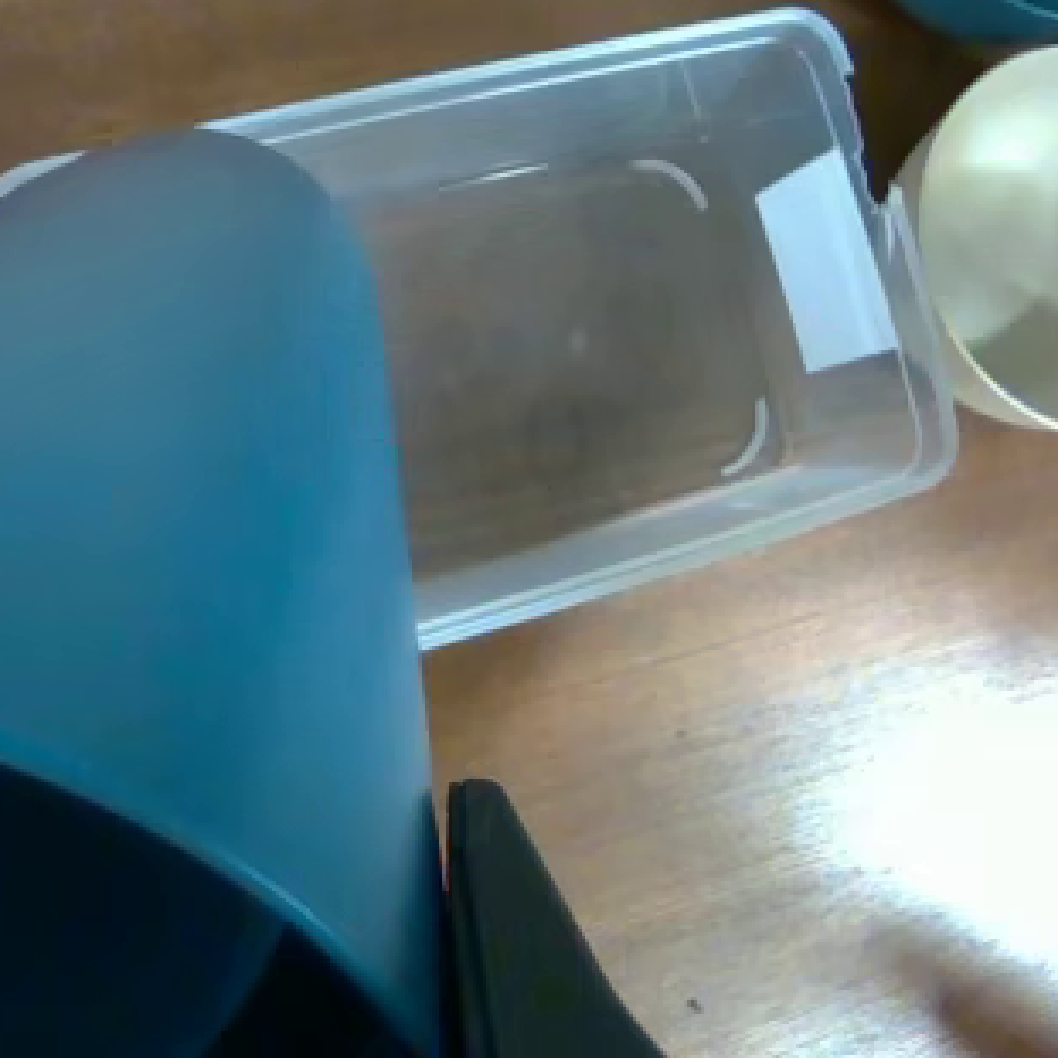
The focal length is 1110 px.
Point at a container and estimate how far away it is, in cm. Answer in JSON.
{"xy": [678, 396], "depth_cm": 49.0}
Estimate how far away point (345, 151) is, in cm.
40.4
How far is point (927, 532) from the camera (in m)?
0.507
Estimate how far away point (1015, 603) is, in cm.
51.1
